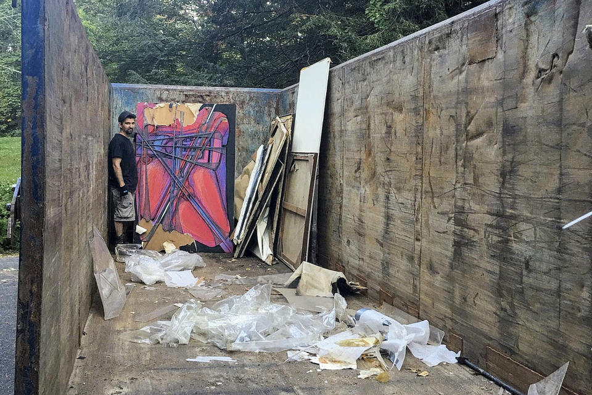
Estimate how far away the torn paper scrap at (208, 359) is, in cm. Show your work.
Edges: (185, 360), (236, 360)
Real size: about 34.7 cm
Size in pixels = 236 - 185 = 51 px
Focal length: about 520 px
Depth = focal length * real size / size in pixels = 520 * 34.7 / 51 = 353.8 cm
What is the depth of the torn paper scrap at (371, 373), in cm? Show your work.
Edges: (358, 375), (383, 371)
Real size: about 16.5 cm
Size in pixels = sqrt((383 - 358)^2 + (375 - 371)^2) = 25 px
Depth = focal length * real size / size in pixels = 520 * 16.5 / 25 = 343.2 cm
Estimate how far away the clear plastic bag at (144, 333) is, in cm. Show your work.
Edges: (121, 338), (171, 321)
Real size: about 40.9 cm
Size in pixels = sqrt((171 - 121)^2 + (338 - 321)^2) = 53 px
Depth = focal length * real size / size in pixels = 520 * 40.9 / 53 = 401.3 cm
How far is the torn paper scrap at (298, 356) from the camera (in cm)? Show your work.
Edges: (286, 356), (313, 355)
Real size: about 18.1 cm
Size in pixels = sqrt((313 - 286)^2 + (356 - 355)^2) = 27 px
Depth = focal length * real size / size in pixels = 520 * 18.1 / 27 = 348.6 cm
